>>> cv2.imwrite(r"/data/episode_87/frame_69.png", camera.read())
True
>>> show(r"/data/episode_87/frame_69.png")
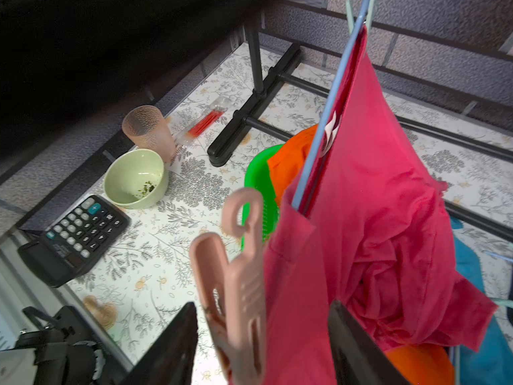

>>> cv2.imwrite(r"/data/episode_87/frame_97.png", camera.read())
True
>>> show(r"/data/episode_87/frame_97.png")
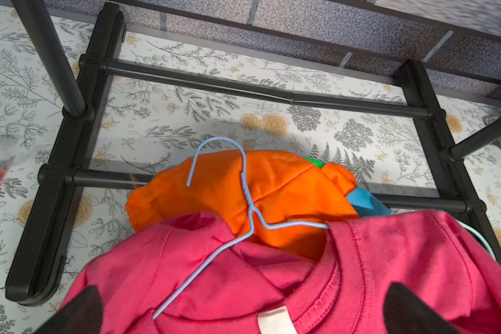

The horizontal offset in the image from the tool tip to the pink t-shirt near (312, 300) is 5.7cm to the right.
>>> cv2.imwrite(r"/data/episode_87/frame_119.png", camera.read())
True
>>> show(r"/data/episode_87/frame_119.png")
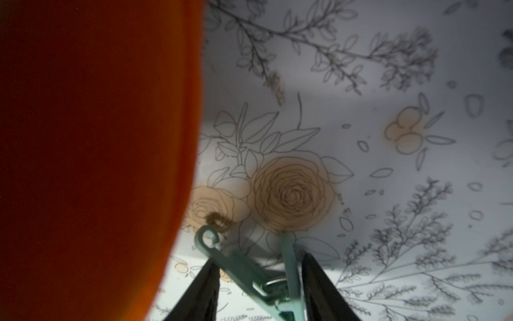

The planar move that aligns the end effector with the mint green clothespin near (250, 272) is 0.6cm to the left and 0.8cm down.
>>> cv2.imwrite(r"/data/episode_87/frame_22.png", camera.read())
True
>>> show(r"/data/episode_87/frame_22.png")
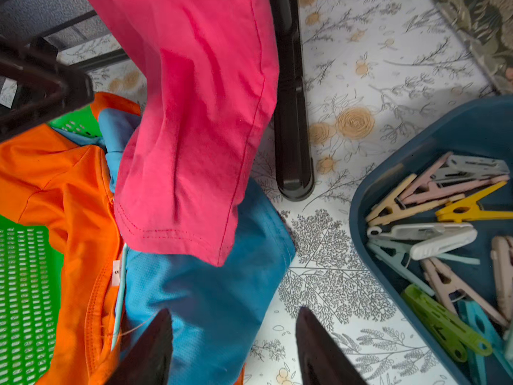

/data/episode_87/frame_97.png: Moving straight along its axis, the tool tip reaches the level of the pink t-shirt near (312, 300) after 8.3cm.
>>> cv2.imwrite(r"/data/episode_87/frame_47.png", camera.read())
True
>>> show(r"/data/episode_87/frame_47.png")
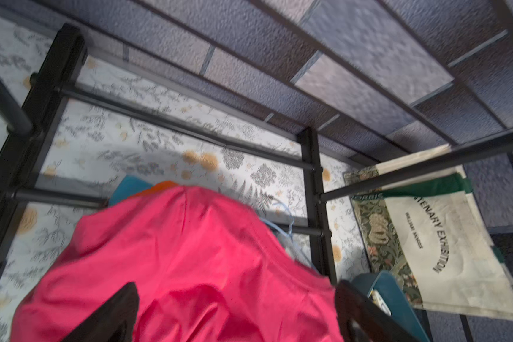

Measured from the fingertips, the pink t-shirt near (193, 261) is 17.5cm away.
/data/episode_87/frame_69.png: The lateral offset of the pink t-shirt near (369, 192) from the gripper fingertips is 15.1cm to the right.
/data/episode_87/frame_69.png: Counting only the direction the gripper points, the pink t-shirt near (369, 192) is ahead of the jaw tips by 21.7cm.
